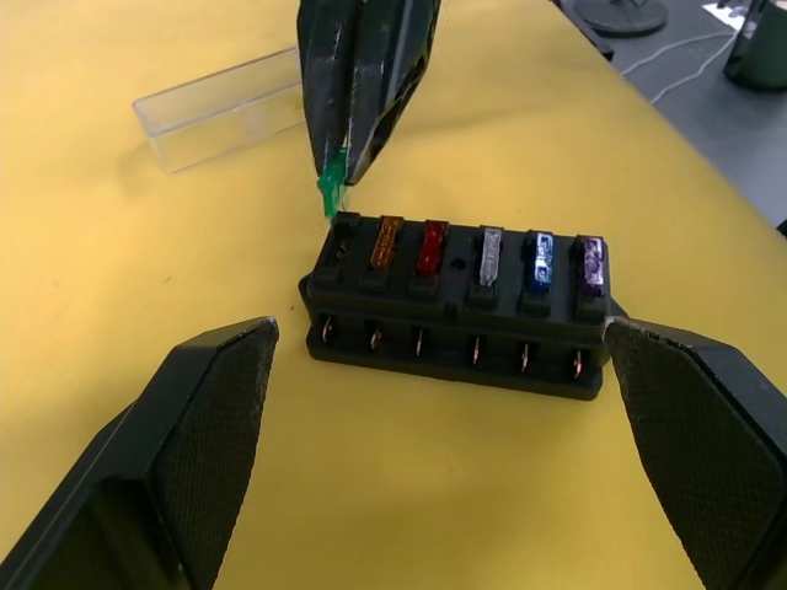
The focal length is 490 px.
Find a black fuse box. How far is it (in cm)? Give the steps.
Position in the image: (449, 326)
Endpoints: (447, 379), (470, 226)
Apparent size = √((470 − 447)² + (379 − 226)²) = 155 px
Actual size ≈ 5.0 cm
Distance from the camera = focal length × actual size / apparent size = 490 × 5.0 / 155 = 15.8 cm
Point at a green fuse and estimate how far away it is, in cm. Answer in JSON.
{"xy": [332, 181], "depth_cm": 14.1}
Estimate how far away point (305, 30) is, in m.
0.128
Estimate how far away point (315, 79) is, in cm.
12.5
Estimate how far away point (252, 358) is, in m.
0.089
